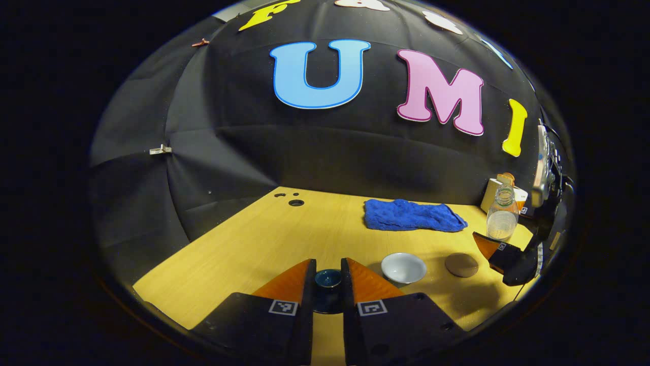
Seen from the camera, the dark teacup lid @ (328,278) lies at a depth of one hundred one millimetres.
The distance from the camera to the point at (212,175) minus the distance to the wooden table @ (264,239) comes out to two hundred fourteen millimetres.
Seen from the camera, the point at (374,160) lies at a depth of five hundred seventeen millimetres.
From the lens, the point at (448,234) is about three hundred forty-six millimetres away.
The point at (345,185) appears at a camera distance of six hundred two millimetres.
Seen from the camera, the point at (279,92) lies at a depth of four hundred thirty millimetres.
The image puts the point at (370,219) at a depth of four hundred twenty millimetres.
Going straight from the dark teacup lid @ (328,278) to the wooden table @ (264,239) covers two hundred eighty-nine millimetres.
